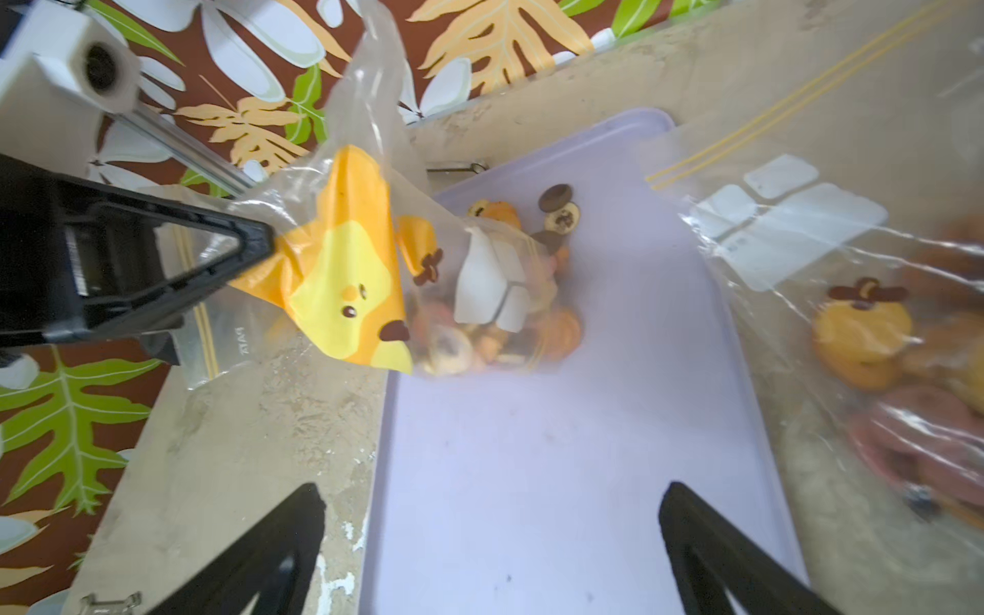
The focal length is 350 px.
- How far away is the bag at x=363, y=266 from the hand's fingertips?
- 11.1 centimeters.
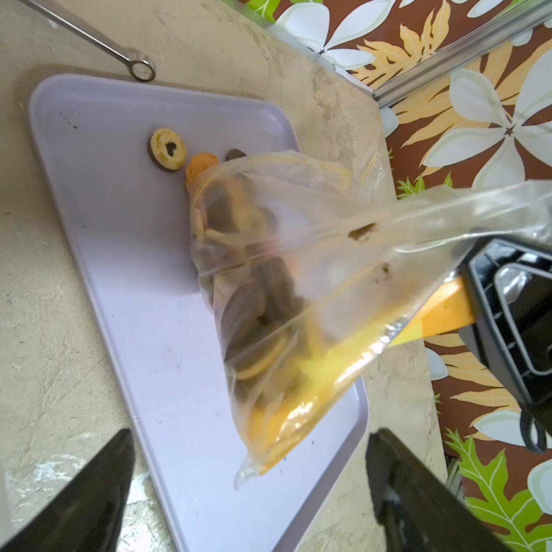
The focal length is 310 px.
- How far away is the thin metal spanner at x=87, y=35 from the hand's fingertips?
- 26.5 centimeters.
